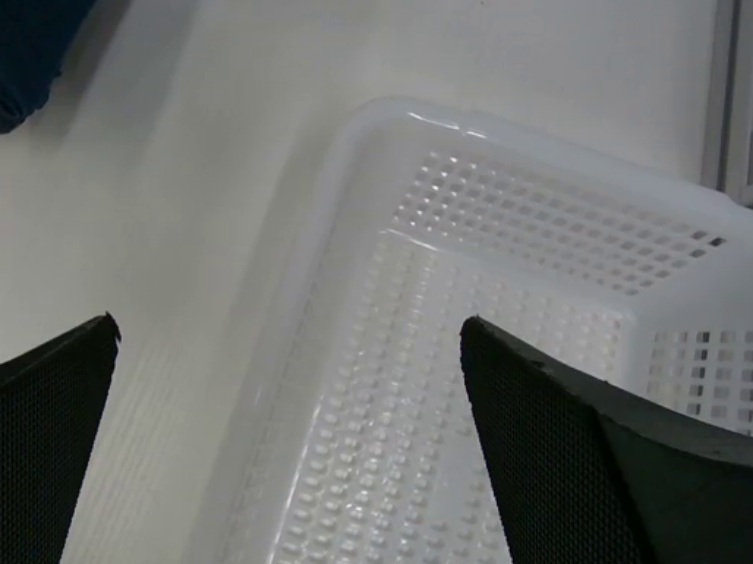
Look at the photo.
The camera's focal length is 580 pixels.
The distance from the gripper fingertips to the white perforated plastic basket @ <416, 406> is what, in centimetres? Approximately 23 centimetres
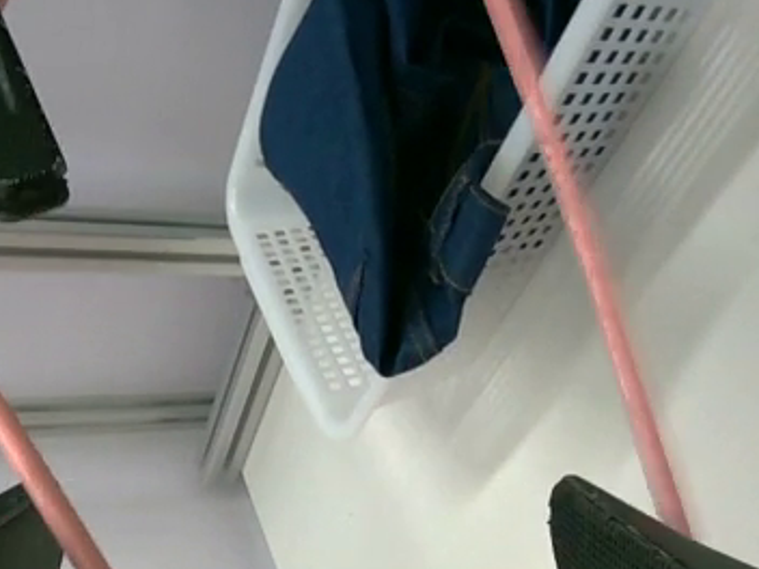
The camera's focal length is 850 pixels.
The distance from the gripper fingertips to the dark navy denim jeans @ <382, 72> is what, in centimetres? Approximately 32 centimetres
